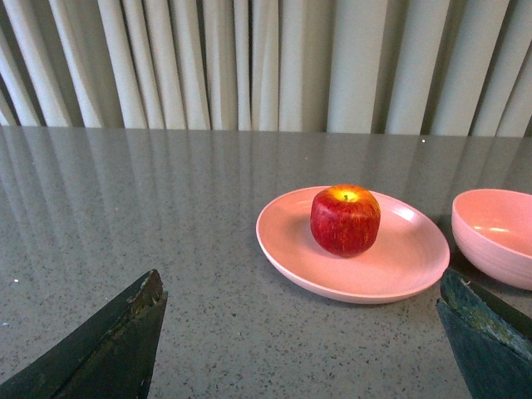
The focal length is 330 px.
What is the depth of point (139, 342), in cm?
8.3
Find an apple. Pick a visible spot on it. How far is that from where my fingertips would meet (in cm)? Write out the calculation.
Where the fingertips would meet: pixel (294, 274), depth ≈ 10.2 cm
Apple: pixel (344, 211), depth ≈ 30.5 cm
Ahead = object depth - fingertip depth = 30.5 - 10.2 = 20.3 cm
Right of the fingertips ≈ 6.3 cm
Down from the fingertips ≈ -1.5 cm
Distance = sqrt(ahead^2 + right^2 + down^2) = sqrt(20.3^2 + 6.3^2 + (-1.5)^2) = 21.3 cm
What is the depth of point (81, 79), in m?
0.677
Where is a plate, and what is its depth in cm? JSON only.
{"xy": [407, 259], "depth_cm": 33.6}
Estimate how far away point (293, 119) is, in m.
0.713
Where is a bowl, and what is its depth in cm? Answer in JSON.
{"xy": [490, 219], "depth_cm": 37.4}
